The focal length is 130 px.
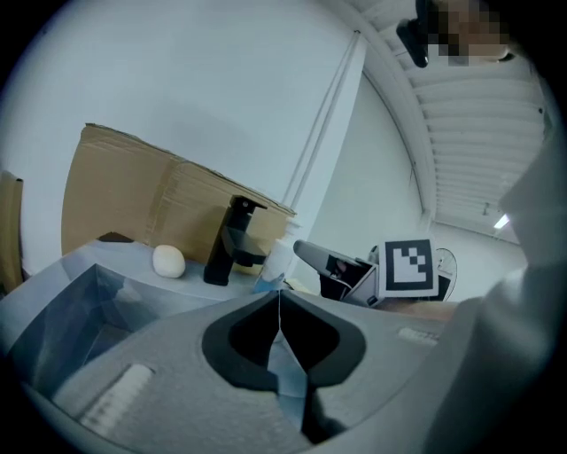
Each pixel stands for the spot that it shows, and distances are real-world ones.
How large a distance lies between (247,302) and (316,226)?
687 mm

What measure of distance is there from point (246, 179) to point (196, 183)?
124 millimetres

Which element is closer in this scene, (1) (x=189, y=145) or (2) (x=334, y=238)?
(1) (x=189, y=145)

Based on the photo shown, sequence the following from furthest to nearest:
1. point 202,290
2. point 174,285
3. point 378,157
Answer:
1. point 378,157
2. point 202,290
3. point 174,285

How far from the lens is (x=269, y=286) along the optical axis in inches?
9.19

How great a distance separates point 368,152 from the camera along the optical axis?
84.9cm

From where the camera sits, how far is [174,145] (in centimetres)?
22.9

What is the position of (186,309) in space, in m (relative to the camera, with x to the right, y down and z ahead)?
(-0.153, 0.133, 0.167)

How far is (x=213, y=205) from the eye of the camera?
0.876 ft

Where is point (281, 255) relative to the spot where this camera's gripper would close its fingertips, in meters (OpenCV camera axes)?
(-0.009, 0.000, 0.127)

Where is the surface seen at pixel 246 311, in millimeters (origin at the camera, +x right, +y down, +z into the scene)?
(-21, 51, 71)

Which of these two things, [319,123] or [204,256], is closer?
[204,256]

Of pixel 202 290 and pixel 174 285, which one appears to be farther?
pixel 202 290

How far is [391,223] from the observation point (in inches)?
44.68

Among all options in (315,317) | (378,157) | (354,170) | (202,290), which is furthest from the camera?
(378,157)

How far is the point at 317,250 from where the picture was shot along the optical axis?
17.3 cm

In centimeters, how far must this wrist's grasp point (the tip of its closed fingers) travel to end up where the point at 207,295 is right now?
16.1

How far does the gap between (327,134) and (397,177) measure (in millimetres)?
1251

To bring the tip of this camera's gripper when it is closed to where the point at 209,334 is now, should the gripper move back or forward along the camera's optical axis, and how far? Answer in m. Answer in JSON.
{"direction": "back", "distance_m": 0.063}

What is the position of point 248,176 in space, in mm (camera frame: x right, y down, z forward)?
(-86, -129, 327)

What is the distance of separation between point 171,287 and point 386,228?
4.973ft

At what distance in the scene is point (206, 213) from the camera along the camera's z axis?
0.264 m

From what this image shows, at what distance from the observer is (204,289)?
197 mm

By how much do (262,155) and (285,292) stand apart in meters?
0.339

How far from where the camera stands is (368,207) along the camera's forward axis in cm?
92.3

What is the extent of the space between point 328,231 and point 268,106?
2.230ft

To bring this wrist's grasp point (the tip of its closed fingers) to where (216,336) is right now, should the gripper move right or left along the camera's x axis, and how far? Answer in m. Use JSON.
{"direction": "left", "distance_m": 0.038}
